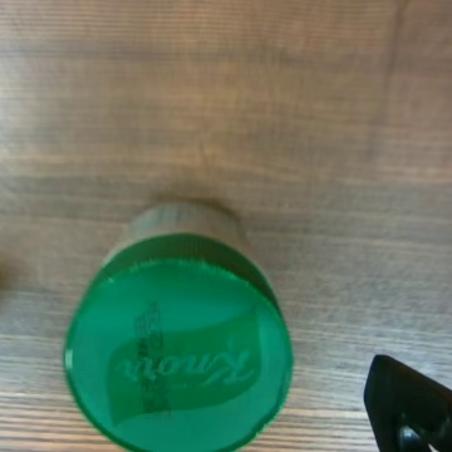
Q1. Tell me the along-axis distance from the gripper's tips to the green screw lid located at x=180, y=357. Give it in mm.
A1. About 18 millimeters, forward only.

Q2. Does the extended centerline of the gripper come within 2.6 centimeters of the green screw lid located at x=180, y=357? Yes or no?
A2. yes

